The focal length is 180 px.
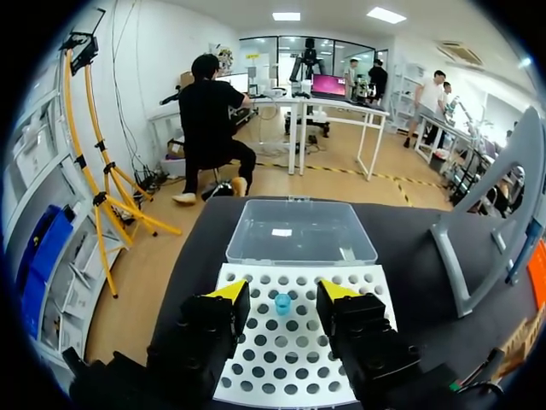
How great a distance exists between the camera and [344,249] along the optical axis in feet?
0.626

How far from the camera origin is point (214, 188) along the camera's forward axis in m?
1.522

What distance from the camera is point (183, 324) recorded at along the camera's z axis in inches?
2.58

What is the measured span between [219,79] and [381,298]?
1.934 metres

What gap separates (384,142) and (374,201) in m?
1.893

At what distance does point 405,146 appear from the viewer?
2.630 metres

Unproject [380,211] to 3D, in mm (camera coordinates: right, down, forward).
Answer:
(164, -4, 272)

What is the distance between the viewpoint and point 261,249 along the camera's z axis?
7.77 inches

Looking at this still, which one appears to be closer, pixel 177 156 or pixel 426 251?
pixel 426 251

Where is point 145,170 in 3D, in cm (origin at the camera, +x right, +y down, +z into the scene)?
(-162.7, -51.8, 166.7)

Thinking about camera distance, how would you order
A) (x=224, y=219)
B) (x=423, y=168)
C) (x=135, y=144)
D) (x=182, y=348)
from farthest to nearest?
(x=423, y=168)
(x=135, y=144)
(x=224, y=219)
(x=182, y=348)

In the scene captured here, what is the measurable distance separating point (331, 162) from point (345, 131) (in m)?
1.358

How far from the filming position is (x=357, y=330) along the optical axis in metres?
0.064

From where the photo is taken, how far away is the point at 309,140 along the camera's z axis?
243.7cm

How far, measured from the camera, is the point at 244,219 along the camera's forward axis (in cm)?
20.2

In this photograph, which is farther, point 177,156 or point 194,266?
point 177,156

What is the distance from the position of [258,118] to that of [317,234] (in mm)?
3814
